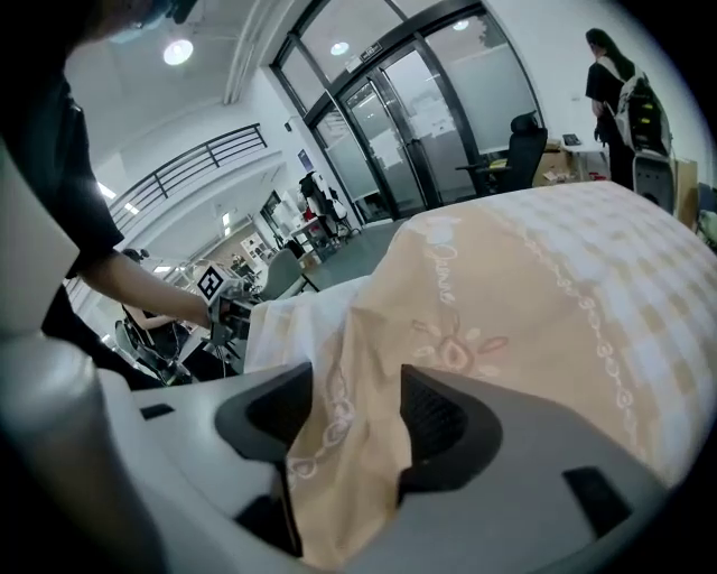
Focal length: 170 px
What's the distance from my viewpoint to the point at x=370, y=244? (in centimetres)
It's roughly 280.6 centimetres from the lens.
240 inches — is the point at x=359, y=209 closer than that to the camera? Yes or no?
Yes
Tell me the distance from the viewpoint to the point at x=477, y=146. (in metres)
Depth: 1.515 metres.
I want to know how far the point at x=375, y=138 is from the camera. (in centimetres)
About 224.8 centimetres.
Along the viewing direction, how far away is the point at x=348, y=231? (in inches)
Roughly 142.4 inches from the viewpoint.
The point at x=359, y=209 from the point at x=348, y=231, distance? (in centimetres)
Best guess: 58.6 centimetres.
